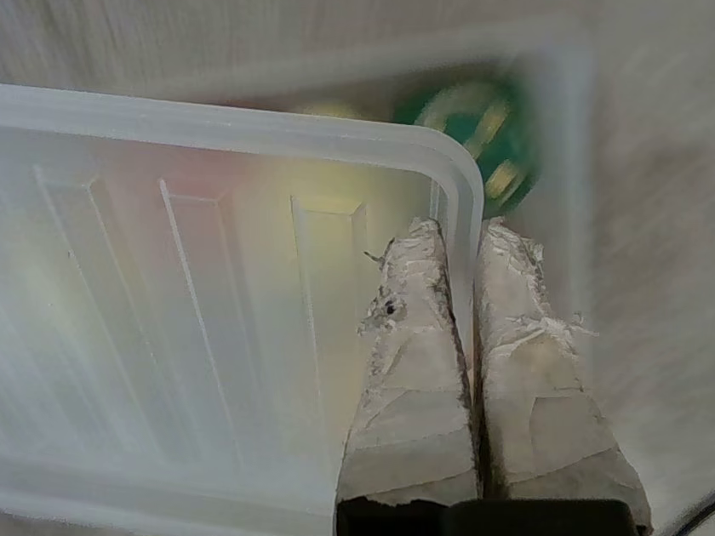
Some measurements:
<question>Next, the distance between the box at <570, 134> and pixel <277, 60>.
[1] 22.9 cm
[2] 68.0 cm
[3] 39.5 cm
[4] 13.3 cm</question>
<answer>[4]</answer>
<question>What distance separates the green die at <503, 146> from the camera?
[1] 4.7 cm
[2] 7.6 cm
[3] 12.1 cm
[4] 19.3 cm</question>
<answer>[4]</answer>
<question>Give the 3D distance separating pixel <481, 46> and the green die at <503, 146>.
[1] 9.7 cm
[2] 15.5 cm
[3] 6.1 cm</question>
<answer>[3]</answer>
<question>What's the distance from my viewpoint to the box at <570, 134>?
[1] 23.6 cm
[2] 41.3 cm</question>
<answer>[1]</answer>
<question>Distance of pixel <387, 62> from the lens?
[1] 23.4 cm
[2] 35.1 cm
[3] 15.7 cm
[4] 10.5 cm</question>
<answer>[1]</answer>
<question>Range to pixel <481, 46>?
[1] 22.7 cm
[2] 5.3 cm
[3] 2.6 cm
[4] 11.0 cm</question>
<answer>[1]</answer>
